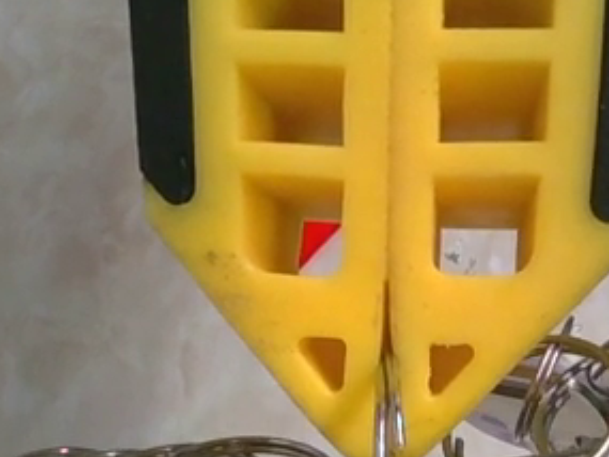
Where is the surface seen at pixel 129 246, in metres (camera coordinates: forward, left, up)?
(0.349, 0.070, -0.007)

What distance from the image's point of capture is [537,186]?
83mm

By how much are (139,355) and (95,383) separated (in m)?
0.019

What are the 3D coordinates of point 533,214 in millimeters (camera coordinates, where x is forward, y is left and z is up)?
(84, -23, 1)

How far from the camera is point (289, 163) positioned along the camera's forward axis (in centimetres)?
8.5

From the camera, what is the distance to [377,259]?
8.5cm

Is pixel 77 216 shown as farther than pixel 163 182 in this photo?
Yes

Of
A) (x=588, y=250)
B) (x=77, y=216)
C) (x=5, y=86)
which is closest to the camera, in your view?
(x=588, y=250)

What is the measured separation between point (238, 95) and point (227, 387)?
23.9 centimetres

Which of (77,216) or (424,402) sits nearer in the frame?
(424,402)

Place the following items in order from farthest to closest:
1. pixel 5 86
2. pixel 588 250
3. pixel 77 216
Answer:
pixel 5 86 → pixel 77 216 → pixel 588 250

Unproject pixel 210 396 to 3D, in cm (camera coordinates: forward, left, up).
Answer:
(31.2, 3.4, -6.1)

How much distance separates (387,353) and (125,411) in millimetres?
242

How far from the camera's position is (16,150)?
0.381 metres

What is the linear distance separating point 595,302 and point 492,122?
0.243m

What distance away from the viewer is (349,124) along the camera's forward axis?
83mm

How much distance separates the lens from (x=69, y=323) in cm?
33.3

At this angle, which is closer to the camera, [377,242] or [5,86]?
[377,242]

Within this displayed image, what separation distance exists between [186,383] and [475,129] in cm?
24.0

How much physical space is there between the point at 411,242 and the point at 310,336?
0.015 meters

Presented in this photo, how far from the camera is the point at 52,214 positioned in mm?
361

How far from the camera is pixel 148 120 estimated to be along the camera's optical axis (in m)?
0.088

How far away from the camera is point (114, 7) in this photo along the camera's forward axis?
42.3 centimetres
